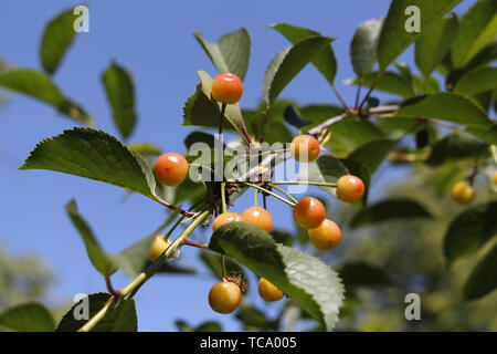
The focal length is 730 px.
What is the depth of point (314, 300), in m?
0.314
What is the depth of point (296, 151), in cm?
38.0
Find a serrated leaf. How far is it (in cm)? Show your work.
Pixel: (284, 269)
Edges: (219, 228), (340, 305)
Apparent size = √((340 − 219)² + (305 − 228)²) = 143 px
True size ≈ 6.4 cm
Depth = focal length × true size ÷ apparent size = 730 × 6.4 ÷ 143 = 32.7 cm
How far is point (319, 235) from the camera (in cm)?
37.1
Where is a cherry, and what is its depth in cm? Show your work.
Pixel: (309, 212)
Edges: (295, 221), (323, 205)
Apparent size = √((323 − 295)² + (221 − 205)²) = 32 px
True size ≈ 1.6 cm
Depth = focal length × true size ÷ apparent size = 730 × 1.6 ÷ 32 = 36.5 cm
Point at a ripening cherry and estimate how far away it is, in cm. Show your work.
Pixel: (170, 168)
Edges: (154, 174), (188, 164)
Apparent size = √((188 − 154)² + (174 − 164)²) = 35 px
True size ≈ 1.7 cm
Depth = focal length × true size ÷ apparent size = 730 × 1.7 ÷ 35 = 35.5 cm
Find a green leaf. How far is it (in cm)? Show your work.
Pixel: (94, 159)
Edges: (36, 145), (152, 175)
Apparent size = √((152 − 36)² + (175 − 145)²) = 120 px
True size ≈ 5.7 cm
Depth = focal length × true size ÷ apparent size = 730 × 5.7 ÷ 120 = 34.7 cm
